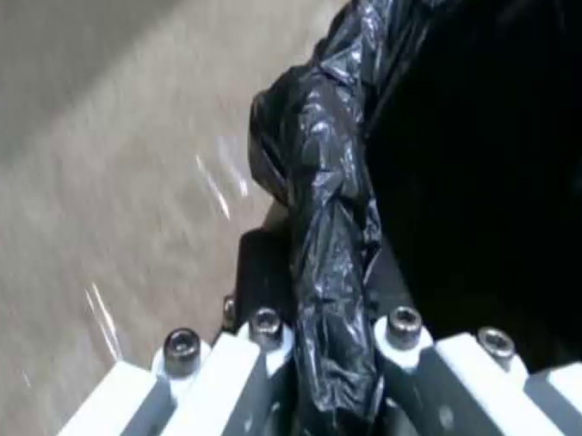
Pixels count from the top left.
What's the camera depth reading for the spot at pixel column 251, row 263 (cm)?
11.3 cm
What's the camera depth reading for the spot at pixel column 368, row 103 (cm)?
12.2 cm
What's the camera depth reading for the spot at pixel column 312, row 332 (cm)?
8.5 cm
